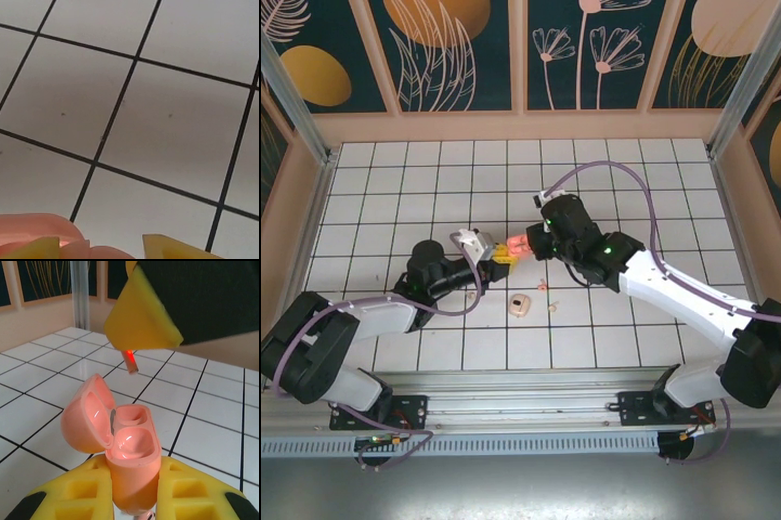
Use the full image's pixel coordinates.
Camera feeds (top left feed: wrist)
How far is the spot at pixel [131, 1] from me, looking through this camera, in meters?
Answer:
Maybe 0.378 meters.
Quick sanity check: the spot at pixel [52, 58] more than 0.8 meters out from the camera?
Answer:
no
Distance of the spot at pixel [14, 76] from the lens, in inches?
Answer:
14.2 inches.
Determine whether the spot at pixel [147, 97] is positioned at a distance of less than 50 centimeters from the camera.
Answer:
yes
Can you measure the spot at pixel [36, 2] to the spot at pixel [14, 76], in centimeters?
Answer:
About 8.3 centimeters, straight-line.
